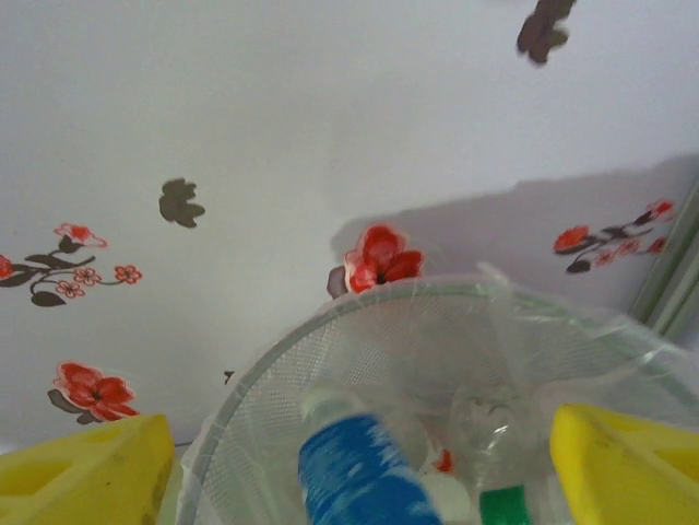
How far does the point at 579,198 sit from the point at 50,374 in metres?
0.522

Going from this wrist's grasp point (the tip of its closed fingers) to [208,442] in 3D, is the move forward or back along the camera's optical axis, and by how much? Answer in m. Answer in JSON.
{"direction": "forward", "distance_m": 0.135}

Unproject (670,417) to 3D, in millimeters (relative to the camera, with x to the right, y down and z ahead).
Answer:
(181, 88, 240)

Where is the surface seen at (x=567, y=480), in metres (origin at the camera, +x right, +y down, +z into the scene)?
(0.045, 0.045, 0.088)

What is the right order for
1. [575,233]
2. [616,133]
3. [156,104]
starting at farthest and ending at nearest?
[575,233] > [616,133] > [156,104]

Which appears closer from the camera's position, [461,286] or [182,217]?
[461,286]

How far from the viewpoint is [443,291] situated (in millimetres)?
287

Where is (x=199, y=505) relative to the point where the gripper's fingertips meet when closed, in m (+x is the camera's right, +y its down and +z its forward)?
(-0.082, 0.090, 0.128)

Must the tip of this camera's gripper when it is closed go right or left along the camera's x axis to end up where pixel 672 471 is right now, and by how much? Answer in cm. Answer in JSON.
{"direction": "right", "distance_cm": 4.6}

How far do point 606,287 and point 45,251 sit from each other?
0.504 m

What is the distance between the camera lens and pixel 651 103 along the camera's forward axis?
298 mm

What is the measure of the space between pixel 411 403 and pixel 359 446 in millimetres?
110

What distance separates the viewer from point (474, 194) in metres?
0.334

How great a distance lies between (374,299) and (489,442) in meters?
0.148

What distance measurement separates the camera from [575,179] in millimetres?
335

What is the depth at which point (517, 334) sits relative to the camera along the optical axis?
0.967 ft

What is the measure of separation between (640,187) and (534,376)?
0.183 metres

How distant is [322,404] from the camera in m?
0.264

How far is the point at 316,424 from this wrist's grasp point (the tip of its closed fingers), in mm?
171

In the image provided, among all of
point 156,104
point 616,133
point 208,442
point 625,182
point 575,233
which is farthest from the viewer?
point 575,233

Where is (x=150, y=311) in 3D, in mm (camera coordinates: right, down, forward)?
(-182, 43, 380)

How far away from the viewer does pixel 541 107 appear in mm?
292

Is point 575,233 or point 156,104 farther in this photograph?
point 575,233

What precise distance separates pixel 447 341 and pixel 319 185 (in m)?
0.148

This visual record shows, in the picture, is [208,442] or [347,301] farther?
[347,301]

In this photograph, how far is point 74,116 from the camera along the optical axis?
26.4 centimetres

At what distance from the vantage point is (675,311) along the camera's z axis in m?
0.409
